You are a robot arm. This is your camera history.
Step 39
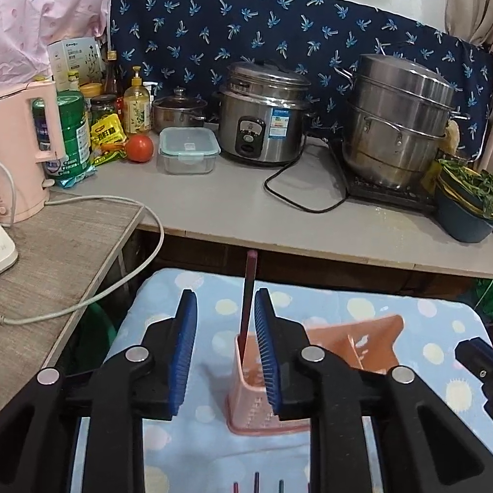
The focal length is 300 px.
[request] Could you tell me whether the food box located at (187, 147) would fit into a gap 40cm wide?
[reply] Yes
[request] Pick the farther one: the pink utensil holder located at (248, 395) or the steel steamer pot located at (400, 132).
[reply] The steel steamer pot
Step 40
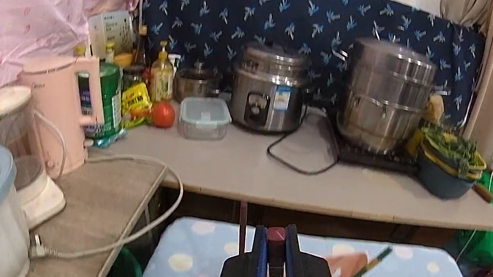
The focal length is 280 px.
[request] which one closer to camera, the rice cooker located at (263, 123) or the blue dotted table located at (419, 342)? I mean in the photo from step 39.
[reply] The blue dotted table
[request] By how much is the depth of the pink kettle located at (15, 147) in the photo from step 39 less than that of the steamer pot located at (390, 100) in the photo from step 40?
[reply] 31.5cm
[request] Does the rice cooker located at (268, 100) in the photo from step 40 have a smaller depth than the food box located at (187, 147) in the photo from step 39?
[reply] No
